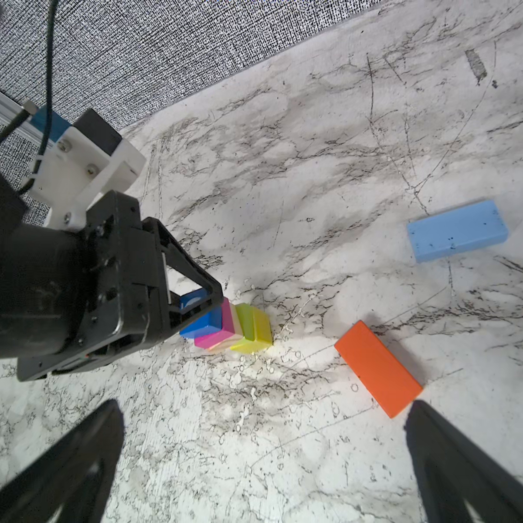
If y counts upward from the bottom of the image, does min(y of the blue slab at pixel [467, 227], y of the orange slab at pixel [392, 385]) equal the y of the blue slab at pixel [467, 227]? -> no
If the robot turns its camera a little to the left, does the orange slab at pixel [392, 385] move toward the middle of the view? -> no
